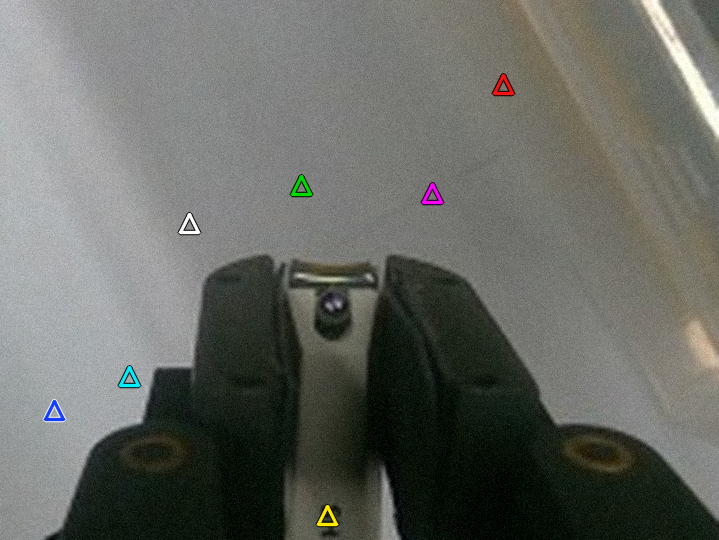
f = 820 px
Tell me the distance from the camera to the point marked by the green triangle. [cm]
30.0 centimetres

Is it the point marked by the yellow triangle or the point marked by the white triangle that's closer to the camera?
the point marked by the yellow triangle

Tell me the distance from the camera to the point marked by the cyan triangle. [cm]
28.7 centimetres

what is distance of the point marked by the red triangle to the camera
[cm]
31.3 centimetres

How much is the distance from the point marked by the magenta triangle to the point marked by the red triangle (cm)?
4.9 centimetres

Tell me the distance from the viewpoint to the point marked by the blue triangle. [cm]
28.2 centimetres

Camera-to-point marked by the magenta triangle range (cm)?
30.7 centimetres

